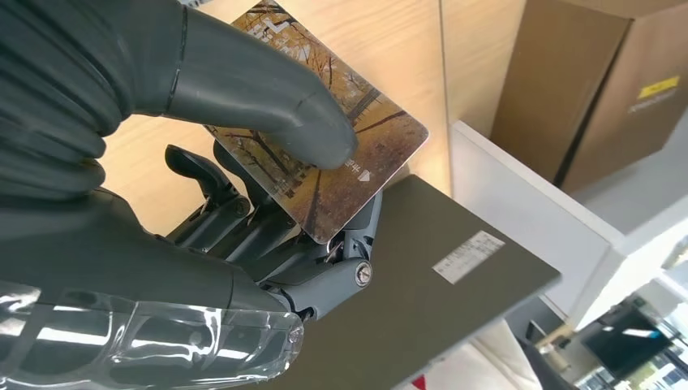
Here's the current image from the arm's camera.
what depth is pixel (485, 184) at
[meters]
0.464 meters
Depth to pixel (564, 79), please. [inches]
15.4 inches
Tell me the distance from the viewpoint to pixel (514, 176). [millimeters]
393 millimeters
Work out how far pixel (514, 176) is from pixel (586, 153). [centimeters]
12.6 centimeters
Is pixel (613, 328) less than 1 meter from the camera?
No
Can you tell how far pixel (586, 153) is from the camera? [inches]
17.2 inches
